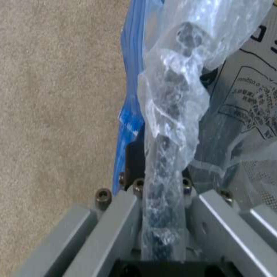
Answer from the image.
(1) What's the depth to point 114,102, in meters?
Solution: Roughly 0.352 meters from the viewpoint.
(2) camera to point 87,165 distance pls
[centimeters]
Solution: It's about 35.3 centimeters away.
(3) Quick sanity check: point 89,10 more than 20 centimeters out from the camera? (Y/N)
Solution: Y.
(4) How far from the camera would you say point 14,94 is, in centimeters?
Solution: 35.5 centimeters, roughly.
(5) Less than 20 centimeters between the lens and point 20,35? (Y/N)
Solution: N.
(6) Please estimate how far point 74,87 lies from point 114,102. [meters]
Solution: 0.079 meters
